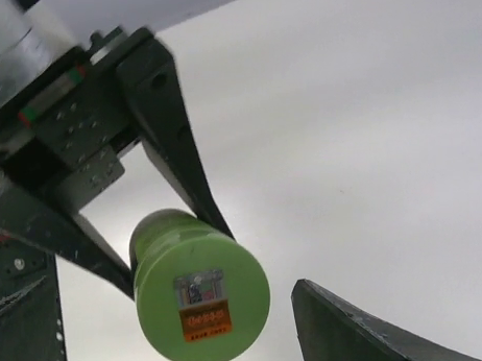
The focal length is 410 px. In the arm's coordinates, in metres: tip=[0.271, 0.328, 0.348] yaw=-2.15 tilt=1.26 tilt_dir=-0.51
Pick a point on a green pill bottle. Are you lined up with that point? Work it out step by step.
Green pill bottle: pixel (200, 286)
Going straight down, the gripper lands at: (175, 288)
Gap right in the picture ≈ 0.010 m
Gap up in the picture ≈ -0.001 m
Picture right, in the arm's axes = (cos(yaw), sin(yaw)) = (cos(-2.15), sin(-2.15)) = (-0.547, -0.837)
Picture up, in the arm's axes = (-sin(yaw), cos(yaw)) = (0.837, -0.547)
Move = gap right · picture right + gap up · picture up = 0.010 · (-0.547, -0.837) + (-0.001) · (0.837, -0.547) = (-0.006, -0.008) m
Target = tip + move = (0.271, 0.328) + (-0.006, -0.008) = (0.265, 0.320) m
Length of the move = √((-0.006)² + (-0.008)²) = 0.010 m
Lined up (within 0.02 m)? 0.010 < 0.02, so yes
